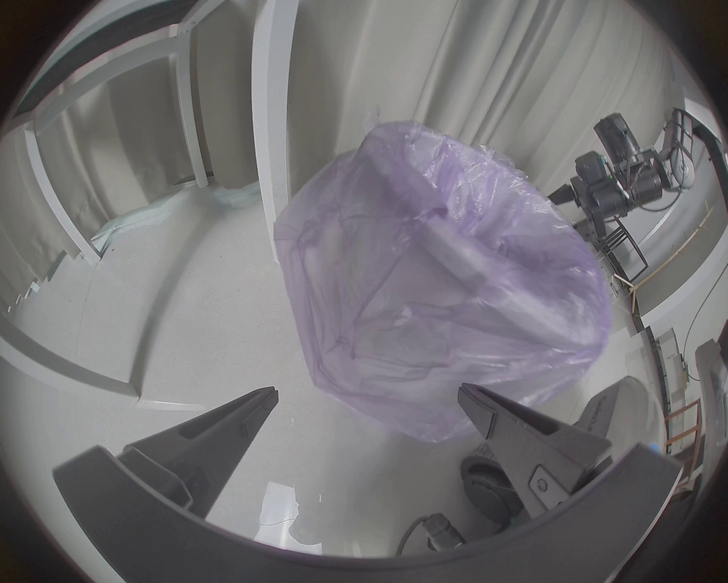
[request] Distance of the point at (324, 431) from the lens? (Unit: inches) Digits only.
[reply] 8.3
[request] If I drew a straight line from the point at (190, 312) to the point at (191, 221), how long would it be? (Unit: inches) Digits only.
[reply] 9.4
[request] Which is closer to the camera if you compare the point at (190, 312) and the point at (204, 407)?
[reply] point at (204, 407)
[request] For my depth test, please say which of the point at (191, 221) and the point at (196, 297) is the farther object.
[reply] point at (191, 221)
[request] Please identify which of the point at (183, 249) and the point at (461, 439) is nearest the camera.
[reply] point at (461, 439)
